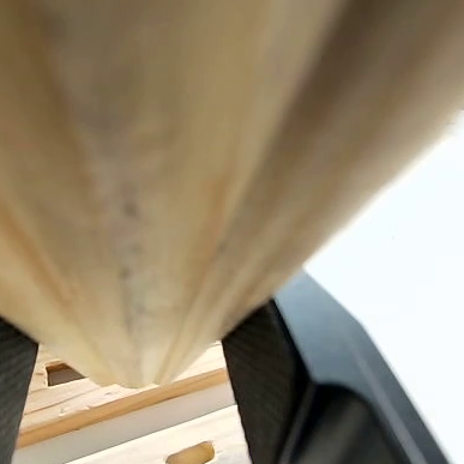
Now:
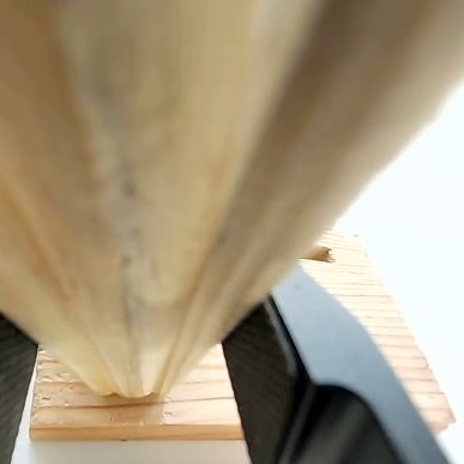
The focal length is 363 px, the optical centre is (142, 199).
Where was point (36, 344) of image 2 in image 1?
on the gripper
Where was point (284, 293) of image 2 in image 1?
on the gripper
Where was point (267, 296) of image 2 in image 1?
on the gripper
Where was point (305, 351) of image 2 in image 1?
on the gripper
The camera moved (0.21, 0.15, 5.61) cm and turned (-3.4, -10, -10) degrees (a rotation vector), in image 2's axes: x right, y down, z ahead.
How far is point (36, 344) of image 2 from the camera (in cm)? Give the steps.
Same point in image 1: it moves with the camera, so can't triangulate
Depth by eye ≈ 8.6 cm
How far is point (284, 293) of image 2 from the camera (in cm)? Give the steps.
Same point in image 1: it moves with the camera, so can't triangulate
Depth by eye ≈ 6.6 cm
